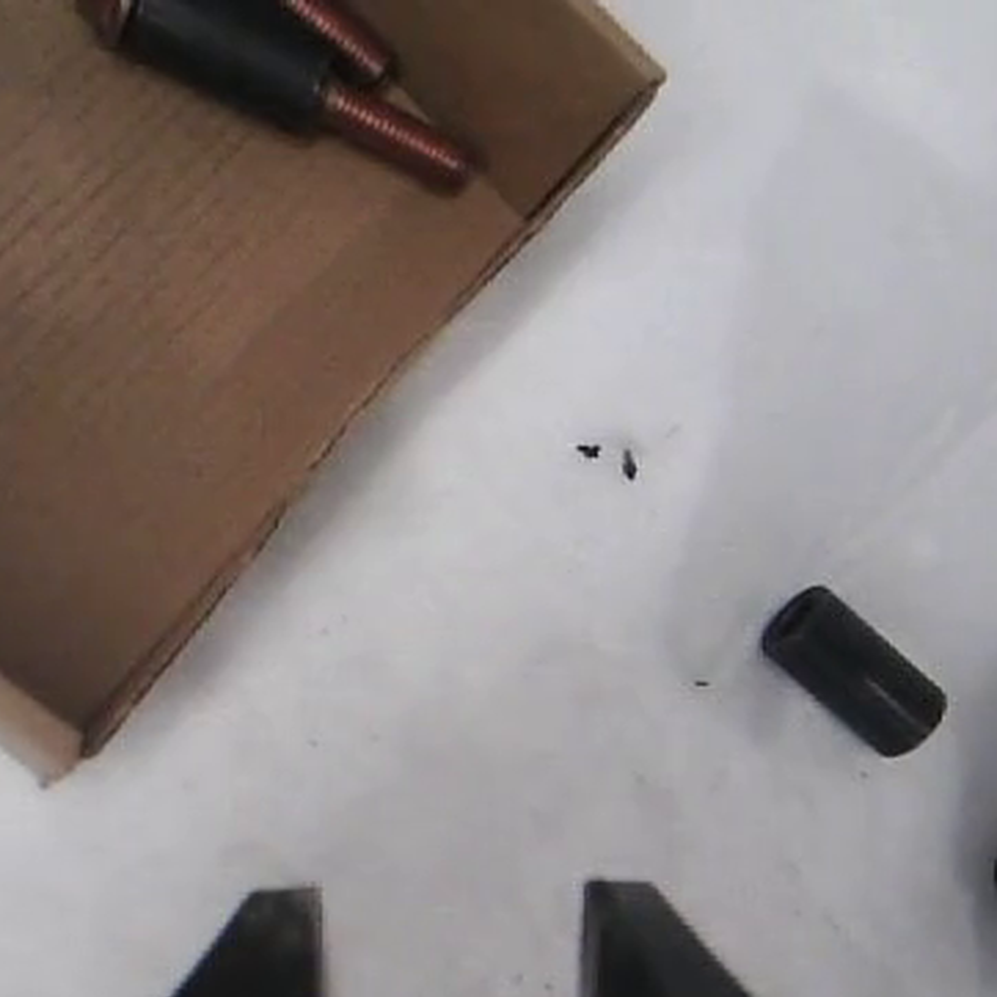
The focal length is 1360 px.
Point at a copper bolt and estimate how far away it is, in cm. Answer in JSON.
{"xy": [359, 117], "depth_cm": 24.8}
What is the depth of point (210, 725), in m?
0.234
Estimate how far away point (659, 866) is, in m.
0.258
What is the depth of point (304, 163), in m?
0.252
